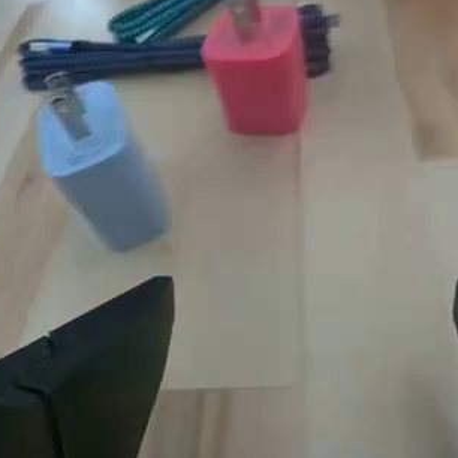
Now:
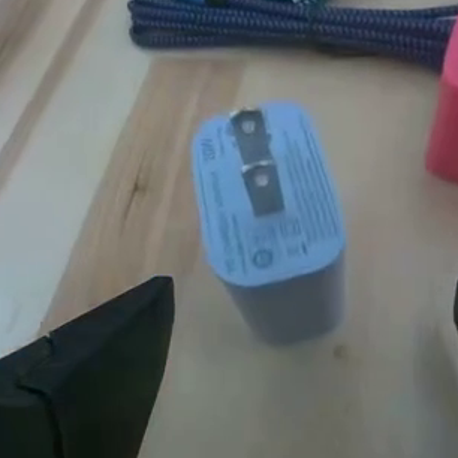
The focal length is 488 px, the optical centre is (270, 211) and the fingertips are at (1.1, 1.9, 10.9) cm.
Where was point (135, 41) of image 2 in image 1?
[27, 87]
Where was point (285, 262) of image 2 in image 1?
[89, 159]
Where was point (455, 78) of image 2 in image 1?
[211, 54]
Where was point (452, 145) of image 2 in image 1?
[231, 104]
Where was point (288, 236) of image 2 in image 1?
[93, 146]
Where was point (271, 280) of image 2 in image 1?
[79, 169]
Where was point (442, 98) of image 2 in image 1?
[212, 72]
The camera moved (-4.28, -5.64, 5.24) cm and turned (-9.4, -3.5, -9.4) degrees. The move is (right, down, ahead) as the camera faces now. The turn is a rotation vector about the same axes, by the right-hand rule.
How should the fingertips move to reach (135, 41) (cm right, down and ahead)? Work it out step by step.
Same point in image 1: (27, 87)
Lens distortion: small
Corrected for the turn = (27, 87) rotated by (9.4, 3.5, 9.4) degrees = (80, -36)
Parallax in y = -36 - 41 = -77 px
Pixels from centre = -36 - 211 = -247 px
Depth = (focal length · move down - pixels from centre · move ahead) / parallax = (488 · (-5.64) - (-247) · 5.24) / (-77) = (-2752.32 - (-1294.28)) / (-77) = -1458.04 / (-77) = 18.9 cm
Right of the camera = (x - centre x) · depth / focal length = (135 - 270) · 18.9 / 488 = -5.2 cm
Down from the camera = (y - centre y) · depth / focal length = (41 - 211) · 18.9 / 488 = -6.6 cm
From the fingertips = (right, down, depth) - fingertips = (-5.2, -6.6, 18.9) - (1.1, 1.9, 10.9) = (-6.3, -8.5, 8.0) cm
Between the fingers? no
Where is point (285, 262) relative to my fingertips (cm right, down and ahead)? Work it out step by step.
Same point in image 1: (89, 159)
Lens distortion: small
Corrected for the turn = (89, 159) rotated by (9.4, 3.5, 9.4) degrees = (134, 51)
Parallax in y = 51 - 262 = -211 px
Pixels from centre = 51 - 211 = -160 px
Depth = (focal length · move down - pixels from centre · move ahead) / parallax = (488 · (-5.64) - (-160) · 5.24) / (-211) = (-2752.32 - (-838.4)) / (-211) = -1913.92 / (-211) = 9.1 cm
Right of the camera = (x - centre x) · depth / focal length = (285 - 270) · 9.1 / 488 = 0.3 cm
Down from the camera = (y - centre y) · depth / focal length = (262 - 211) · 9.1 / 488 = 1.0 cm
From the fingertips = (right, down, depth) - fingertips = (0.3, 1.0, 9.1) - (1.1, 1.9, 10.9) = (-0.8, -0.9, -1.8) cm
Between the fingers? maybe
